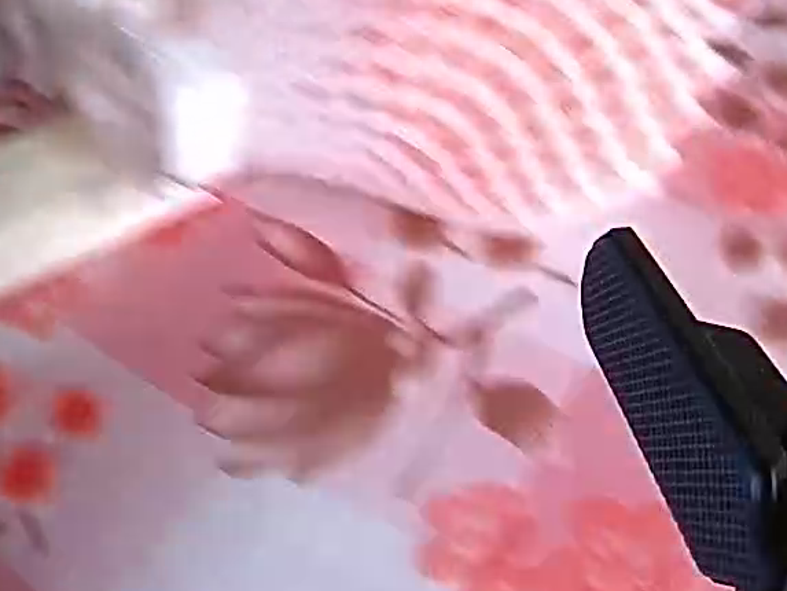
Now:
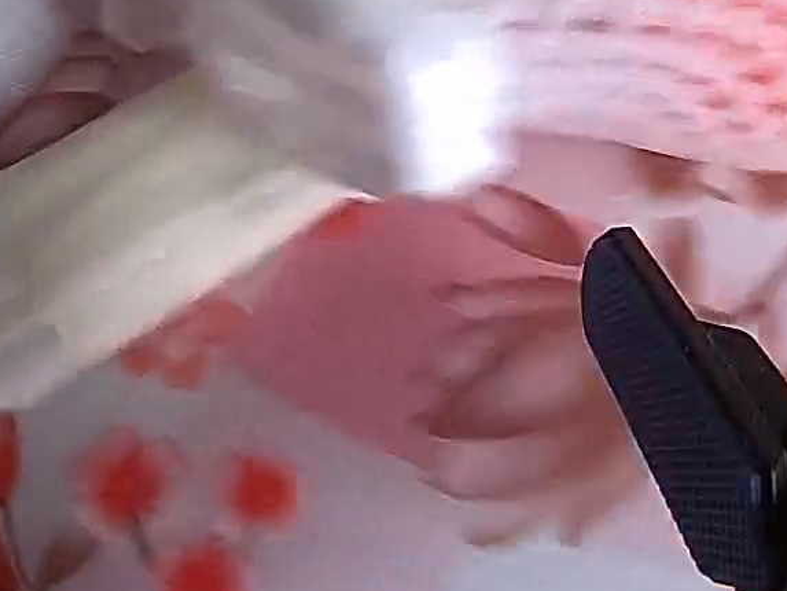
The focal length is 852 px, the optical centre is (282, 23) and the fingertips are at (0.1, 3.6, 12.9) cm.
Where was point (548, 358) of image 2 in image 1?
[299, 346]
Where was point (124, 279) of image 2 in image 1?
[1, 251]
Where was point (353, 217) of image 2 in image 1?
[178, 232]
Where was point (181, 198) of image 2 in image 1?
[51, 195]
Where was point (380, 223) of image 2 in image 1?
[196, 238]
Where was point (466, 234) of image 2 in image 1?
[256, 253]
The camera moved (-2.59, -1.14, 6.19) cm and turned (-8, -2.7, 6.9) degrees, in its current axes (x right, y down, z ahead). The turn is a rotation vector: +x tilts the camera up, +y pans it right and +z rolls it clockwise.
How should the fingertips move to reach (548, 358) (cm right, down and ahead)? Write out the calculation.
Match in image 1: (299, 346)
Lens distortion: too large to triangulate
Depth by eye ≈ 13.7 cm
Right of the camera ≈ 4.7 cm
Down from the camera ≈ 5.9 cm
Offset = (right, down, depth) - fingertips = (4.7, 5.9, 13.7) - (0.1, 3.6, 12.9) = (4.6, 2.3, 0.8) cm
Between the fingers? no
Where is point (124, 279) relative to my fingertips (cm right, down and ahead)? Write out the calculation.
Match in image 1: (1, 251)
Lens distortion: large, but it mostly cancels out here
Without the rotation = (1, 251) rotated by (8, 2.7, -6.9) degrees = (73, 153)
Shift in y = 153 - 279 = -126 px
Pixels from centre = 153 - 23 = 130 px
Depth = (focal length · move down - pixels from centre · move ahead) / shift = (852 · (-1.14) - 130 · 6.19) / (-126) = (-971.28 - 804.7) / (-126) = -1775.98 / (-126) = 14.1 cm
Right of the camera ≈ -2.7 cm
Down from the camera ≈ 4.4 cm
Offset = (right, down, depth) - fingertips = (-2.7, 4.4, 14.1) - (0.1, 3.6, 12.9) = (-2.8, 0.8, 1.2) cm
Between the fingers? maybe
